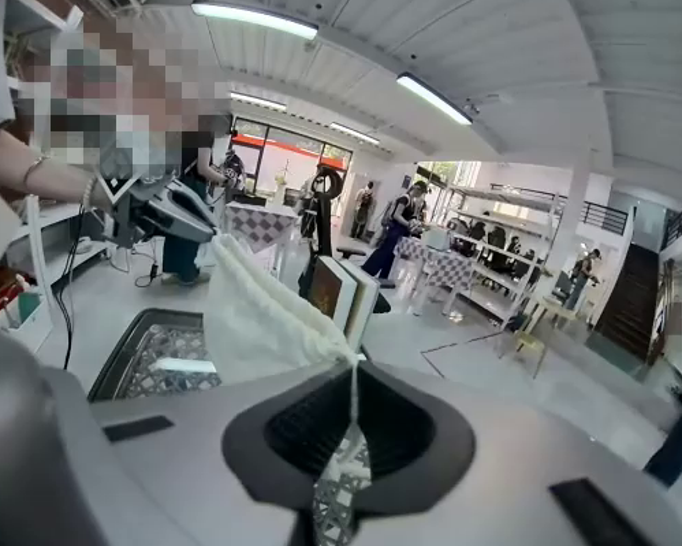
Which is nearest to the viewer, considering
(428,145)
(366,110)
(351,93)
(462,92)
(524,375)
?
(524,375)

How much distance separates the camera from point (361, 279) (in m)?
0.47

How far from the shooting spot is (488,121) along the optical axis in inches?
87.59

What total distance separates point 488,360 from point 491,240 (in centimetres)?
250.5

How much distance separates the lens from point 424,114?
2850 millimetres

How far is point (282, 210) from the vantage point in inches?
73.29

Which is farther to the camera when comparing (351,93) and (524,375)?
(351,93)

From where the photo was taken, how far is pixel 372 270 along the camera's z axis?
9.814ft

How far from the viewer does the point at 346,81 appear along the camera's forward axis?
8.249ft

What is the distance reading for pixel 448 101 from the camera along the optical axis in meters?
1.81

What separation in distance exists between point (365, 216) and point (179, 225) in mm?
5440

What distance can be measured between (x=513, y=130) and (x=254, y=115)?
18.027ft

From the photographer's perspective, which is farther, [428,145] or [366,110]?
[428,145]

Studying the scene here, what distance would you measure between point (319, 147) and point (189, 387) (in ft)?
19.09

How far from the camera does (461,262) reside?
219.4cm

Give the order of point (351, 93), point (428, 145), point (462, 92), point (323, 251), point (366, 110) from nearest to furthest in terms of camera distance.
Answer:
point (323, 251) → point (462, 92) → point (351, 93) → point (366, 110) → point (428, 145)

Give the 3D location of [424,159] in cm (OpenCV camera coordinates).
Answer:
(205.7, -283.4, 446.3)

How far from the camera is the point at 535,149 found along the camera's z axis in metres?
2.22

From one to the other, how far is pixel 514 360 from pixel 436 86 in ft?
11.68

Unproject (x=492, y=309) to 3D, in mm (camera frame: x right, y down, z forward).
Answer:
(2207, 572, 2561)

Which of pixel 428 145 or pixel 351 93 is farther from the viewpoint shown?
pixel 428 145

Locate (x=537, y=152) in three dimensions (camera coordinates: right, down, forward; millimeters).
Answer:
(3192, -1942, 2188)

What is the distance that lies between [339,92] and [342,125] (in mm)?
908
